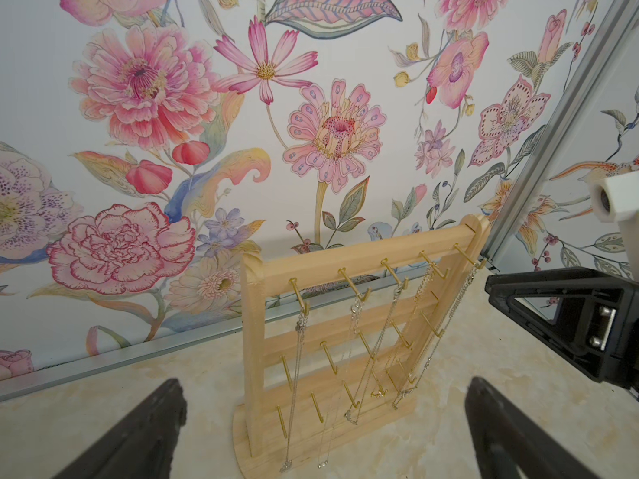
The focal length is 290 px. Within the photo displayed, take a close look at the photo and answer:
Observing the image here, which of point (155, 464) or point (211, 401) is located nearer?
point (155, 464)

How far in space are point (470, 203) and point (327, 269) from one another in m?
0.52

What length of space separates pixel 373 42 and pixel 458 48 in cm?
14.4

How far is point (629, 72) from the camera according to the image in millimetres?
472

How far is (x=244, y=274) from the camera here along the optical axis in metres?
0.19

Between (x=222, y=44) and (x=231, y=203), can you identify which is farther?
(x=231, y=203)

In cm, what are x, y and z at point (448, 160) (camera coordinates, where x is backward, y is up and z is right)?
(-51.2, 13.3, 23.1)

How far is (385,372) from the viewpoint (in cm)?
44.0

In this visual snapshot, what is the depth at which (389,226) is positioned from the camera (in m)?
0.54

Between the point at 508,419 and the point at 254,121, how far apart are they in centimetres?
33.4

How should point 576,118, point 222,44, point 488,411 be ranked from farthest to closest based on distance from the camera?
point 576,118
point 222,44
point 488,411

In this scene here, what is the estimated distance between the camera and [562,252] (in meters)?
0.61

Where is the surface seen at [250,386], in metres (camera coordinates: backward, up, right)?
(-0.265, -0.122, -0.061)

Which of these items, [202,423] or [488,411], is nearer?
[488,411]

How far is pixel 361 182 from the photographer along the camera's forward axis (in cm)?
45.2

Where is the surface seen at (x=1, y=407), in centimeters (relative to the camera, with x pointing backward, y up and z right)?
(-36.4, -18.8, -38.0)

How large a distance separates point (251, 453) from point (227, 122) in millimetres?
350

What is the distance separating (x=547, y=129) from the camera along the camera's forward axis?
573 millimetres

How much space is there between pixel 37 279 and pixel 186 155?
22.3 cm

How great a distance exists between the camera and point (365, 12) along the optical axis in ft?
1.03

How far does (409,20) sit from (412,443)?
0.50 m

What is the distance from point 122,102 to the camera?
0.919 feet

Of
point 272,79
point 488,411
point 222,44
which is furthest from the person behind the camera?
point 272,79
